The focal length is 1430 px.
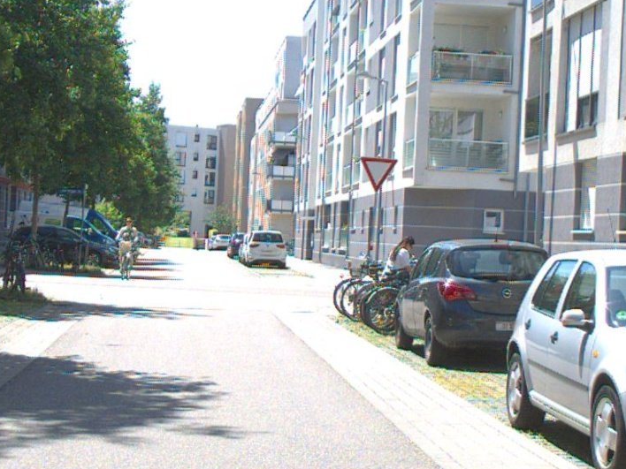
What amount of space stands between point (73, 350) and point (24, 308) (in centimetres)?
809

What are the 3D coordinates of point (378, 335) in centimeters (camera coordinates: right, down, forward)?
(97, 142, 2132)

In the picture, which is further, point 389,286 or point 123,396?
point 389,286

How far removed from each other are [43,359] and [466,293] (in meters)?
4.99

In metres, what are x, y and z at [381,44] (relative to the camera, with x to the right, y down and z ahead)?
(2.73, -7.28, 57.66)

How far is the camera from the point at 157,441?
10178mm

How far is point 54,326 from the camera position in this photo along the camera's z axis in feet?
70.3

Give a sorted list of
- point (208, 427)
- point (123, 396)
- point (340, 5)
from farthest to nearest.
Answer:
point (340, 5) > point (123, 396) > point (208, 427)

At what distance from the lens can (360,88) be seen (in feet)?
215

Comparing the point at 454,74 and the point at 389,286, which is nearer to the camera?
the point at 389,286

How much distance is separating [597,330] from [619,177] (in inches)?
630

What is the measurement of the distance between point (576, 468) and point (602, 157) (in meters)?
17.5

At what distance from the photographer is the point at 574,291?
10.9 meters

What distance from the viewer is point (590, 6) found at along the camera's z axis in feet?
93.0

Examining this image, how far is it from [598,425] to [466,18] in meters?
42.0

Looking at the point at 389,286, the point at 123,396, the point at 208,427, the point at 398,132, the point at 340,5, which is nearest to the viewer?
the point at 208,427

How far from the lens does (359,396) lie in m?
13.4

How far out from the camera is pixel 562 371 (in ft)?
35.0

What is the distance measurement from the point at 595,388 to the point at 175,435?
3.05 m

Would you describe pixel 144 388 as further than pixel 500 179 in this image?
No

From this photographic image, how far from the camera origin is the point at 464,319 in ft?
55.6

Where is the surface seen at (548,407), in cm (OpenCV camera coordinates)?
(188, 133, 1159)

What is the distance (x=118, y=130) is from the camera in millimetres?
50632
